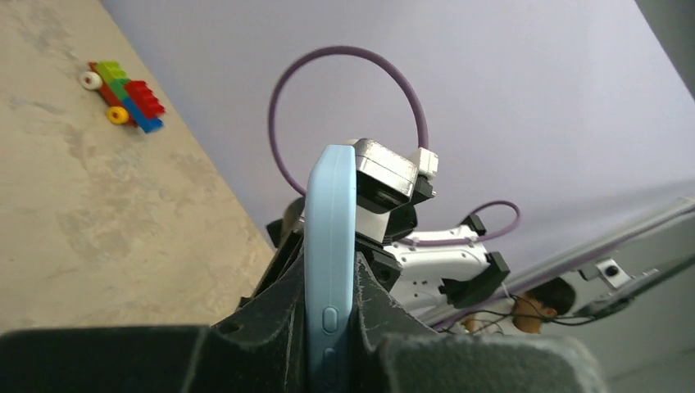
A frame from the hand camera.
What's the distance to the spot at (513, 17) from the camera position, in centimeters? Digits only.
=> 67.6
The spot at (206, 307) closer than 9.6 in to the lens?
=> nope
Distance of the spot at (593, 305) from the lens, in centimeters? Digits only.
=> 73.3
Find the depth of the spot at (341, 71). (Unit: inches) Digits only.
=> 28.9
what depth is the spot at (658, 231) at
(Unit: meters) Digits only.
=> 0.727
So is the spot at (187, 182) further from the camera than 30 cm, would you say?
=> yep
